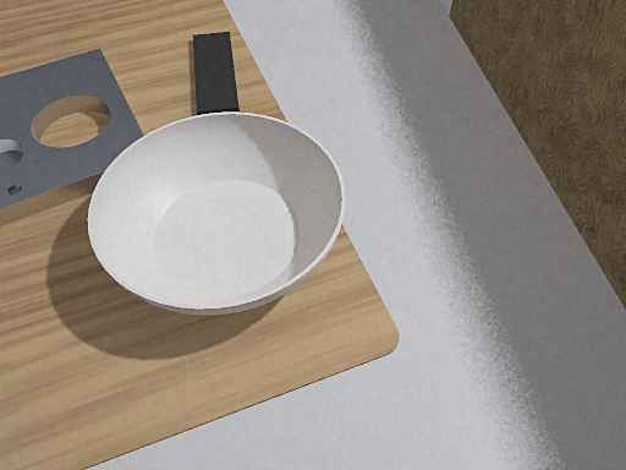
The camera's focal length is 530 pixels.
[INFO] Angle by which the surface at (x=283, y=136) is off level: 70 degrees
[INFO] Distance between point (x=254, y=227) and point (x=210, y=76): 14.3cm
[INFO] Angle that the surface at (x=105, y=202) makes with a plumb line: 20 degrees
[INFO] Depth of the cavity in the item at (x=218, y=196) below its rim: 3.3cm
